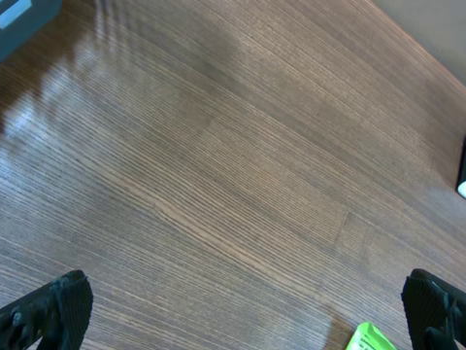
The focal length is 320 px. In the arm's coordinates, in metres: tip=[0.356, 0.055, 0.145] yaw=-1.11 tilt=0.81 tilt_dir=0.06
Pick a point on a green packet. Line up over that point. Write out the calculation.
Green packet: at (368, 334)
Spot straight below the gripper: (166, 272)
Offset right in the image ≈ 0.179 m
Offset up in the image ≈ -0.052 m
Image right, in the arm's axes = (cos(yaw), sin(yaw)) = (cos(-1.11), sin(-1.11)) = (0.445, -0.896)
Image up, in the arm's axes = (-sin(yaw), cos(yaw)) = (0.896, 0.445)
Move = offset right · image right + offset up · image up = 0.179 · (0.445, -0.896) + (-0.052) · (0.896, 0.445) = (0.033, -0.184) m
Target = tip + move = (0.356, 0.055) + (0.033, -0.184) = (0.389, -0.129) m
Length of the move = √(0.033² + (-0.184)²) = 0.187 m
Already lined up (within 0.02 m)? 0.187 ≥ 0.02, so no
